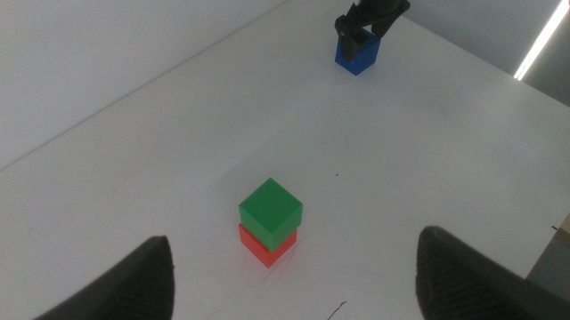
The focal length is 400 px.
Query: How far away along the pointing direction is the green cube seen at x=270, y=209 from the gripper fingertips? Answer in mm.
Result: about 290 mm
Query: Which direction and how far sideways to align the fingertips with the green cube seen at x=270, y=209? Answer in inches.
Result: 0.8 in left
